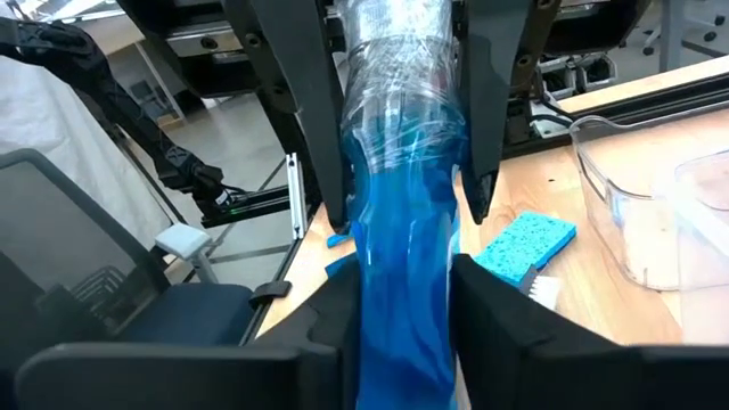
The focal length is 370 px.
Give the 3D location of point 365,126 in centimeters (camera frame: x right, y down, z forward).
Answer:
(0.0, -2.2, 10.0)

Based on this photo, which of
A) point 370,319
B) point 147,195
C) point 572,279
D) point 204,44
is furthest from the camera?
point 147,195

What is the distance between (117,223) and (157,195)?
1.635 meters

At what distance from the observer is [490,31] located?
0.355 ft

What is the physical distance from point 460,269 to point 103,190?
2603mm

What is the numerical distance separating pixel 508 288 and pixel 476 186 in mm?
34

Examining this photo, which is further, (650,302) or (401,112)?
(650,302)

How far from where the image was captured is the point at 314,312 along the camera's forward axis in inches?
2.73

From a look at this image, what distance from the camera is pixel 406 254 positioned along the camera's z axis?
9.0 centimetres

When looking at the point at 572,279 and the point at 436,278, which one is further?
the point at 572,279

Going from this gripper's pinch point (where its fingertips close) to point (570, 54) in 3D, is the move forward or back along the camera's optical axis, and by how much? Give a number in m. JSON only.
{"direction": "forward", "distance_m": 0.048}

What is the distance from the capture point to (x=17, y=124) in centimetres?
181.3

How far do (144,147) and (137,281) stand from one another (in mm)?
703

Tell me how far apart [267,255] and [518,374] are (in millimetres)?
2448

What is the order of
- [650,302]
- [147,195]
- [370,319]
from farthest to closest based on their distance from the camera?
[147,195], [650,302], [370,319]

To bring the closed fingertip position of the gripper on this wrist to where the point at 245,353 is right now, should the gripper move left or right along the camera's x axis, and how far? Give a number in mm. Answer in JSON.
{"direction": "left", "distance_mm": 22}

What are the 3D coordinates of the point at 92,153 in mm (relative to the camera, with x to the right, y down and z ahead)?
(-1612, -320, 2151)

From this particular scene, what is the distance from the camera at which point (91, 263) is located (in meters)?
1.091

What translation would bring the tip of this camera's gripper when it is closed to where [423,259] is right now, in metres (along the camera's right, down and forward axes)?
(0.003, -0.006, -0.019)

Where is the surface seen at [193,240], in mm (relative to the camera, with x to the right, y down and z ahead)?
(-491, 95, 1042)

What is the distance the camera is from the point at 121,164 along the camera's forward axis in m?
2.322

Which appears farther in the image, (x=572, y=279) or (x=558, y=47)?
(x=572, y=279)

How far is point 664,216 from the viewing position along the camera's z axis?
0.887ft

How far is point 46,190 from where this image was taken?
102.9cm

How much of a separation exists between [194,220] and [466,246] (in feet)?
8.635

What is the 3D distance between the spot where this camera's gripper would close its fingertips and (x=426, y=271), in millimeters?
20

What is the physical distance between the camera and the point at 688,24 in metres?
2.704
